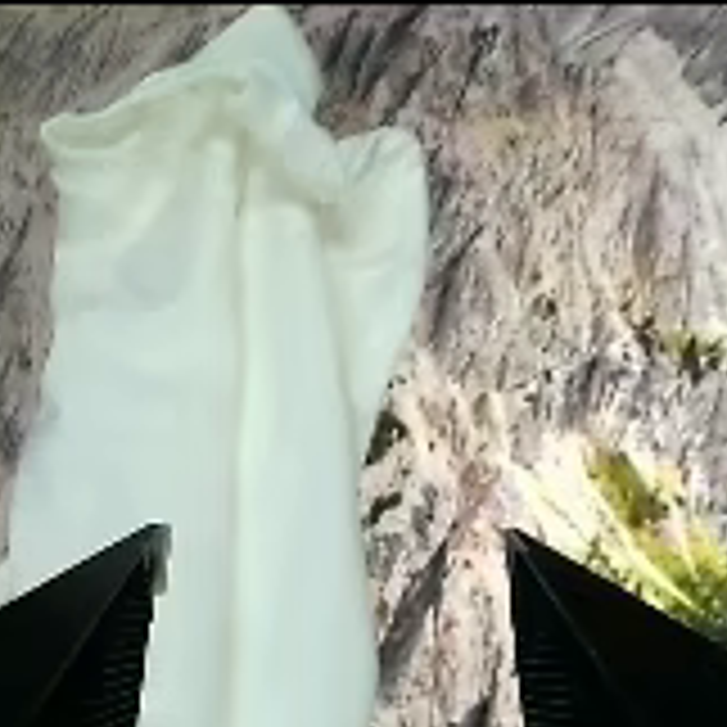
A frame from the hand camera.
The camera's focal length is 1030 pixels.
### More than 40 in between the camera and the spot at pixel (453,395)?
Nope

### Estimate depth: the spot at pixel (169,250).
59.6 cm

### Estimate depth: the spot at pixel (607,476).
46.0 cm

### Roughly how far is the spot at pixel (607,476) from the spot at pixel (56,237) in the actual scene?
36.4 cm

